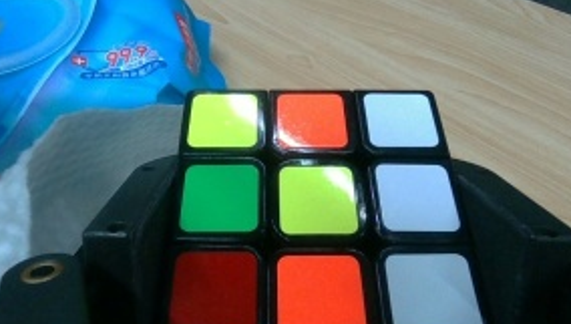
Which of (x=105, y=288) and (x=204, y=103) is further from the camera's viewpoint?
(x=204, y=103)

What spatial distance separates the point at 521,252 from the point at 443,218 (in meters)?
0.014

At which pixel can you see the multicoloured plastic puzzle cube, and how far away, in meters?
(312, 220), 0.075 meters

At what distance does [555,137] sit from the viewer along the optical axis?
0.264 metres

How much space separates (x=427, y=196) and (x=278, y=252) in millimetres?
28

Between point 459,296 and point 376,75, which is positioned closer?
point 459,296

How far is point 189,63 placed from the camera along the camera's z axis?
0.715ft

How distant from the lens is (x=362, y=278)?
7.0 cm

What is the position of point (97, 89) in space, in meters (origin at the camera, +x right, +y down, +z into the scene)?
(-0.084, -0.032, 0.192)

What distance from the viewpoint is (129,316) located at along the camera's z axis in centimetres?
6.3

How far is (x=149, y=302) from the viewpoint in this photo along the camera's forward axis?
0.067 m

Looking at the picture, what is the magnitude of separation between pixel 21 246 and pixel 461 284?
0.072m

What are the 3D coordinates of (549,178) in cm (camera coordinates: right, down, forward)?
(14.3, 0.9, 24.3)

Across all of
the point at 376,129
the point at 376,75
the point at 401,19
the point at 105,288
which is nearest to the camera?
the point at 105,288

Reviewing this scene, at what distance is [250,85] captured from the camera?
0.957 feet

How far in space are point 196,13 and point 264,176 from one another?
0.305m

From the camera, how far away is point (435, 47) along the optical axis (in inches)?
12.74

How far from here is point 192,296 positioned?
0.228ft
